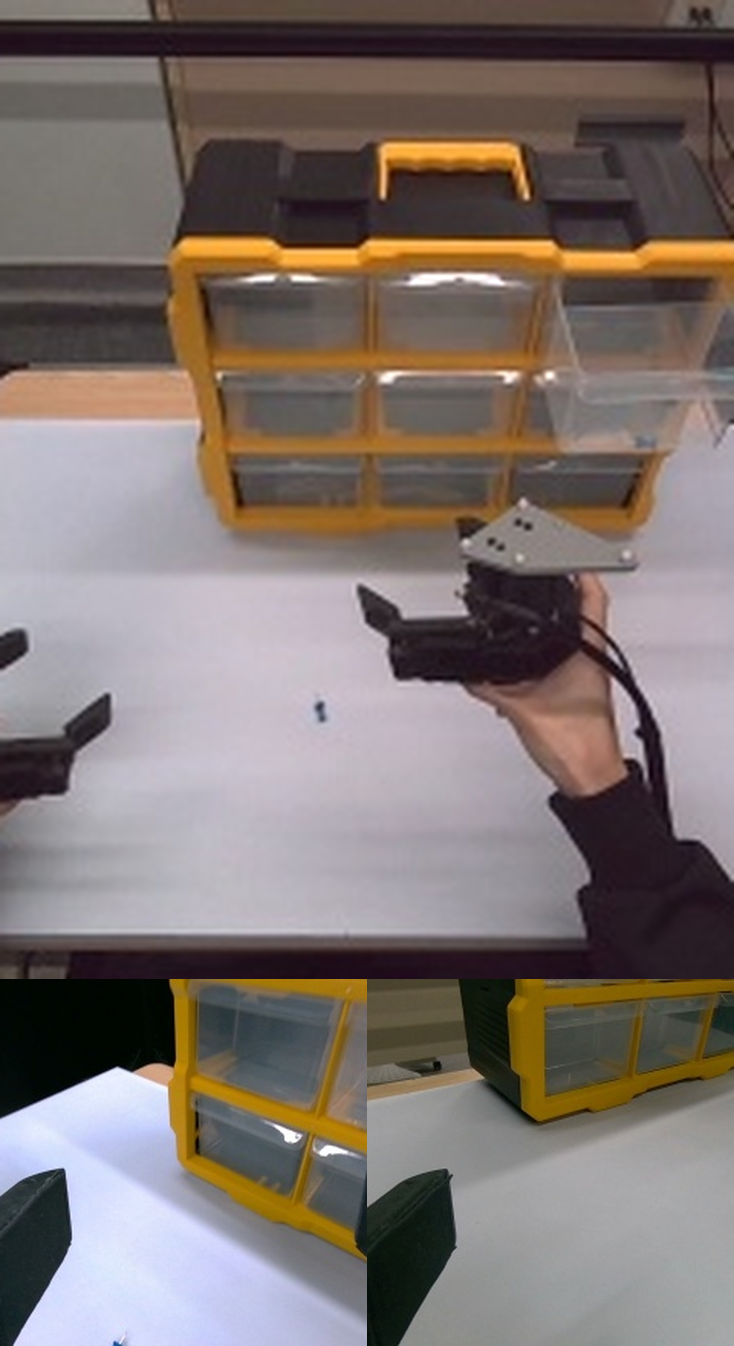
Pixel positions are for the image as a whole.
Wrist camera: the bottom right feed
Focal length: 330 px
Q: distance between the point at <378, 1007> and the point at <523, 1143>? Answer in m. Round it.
1.01 m
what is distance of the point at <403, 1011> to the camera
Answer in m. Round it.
1.09 m
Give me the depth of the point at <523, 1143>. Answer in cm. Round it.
30 cm
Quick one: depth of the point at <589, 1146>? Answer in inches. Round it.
12 in
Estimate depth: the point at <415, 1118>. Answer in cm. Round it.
34 cm
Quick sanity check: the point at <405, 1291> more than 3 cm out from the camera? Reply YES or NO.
YES
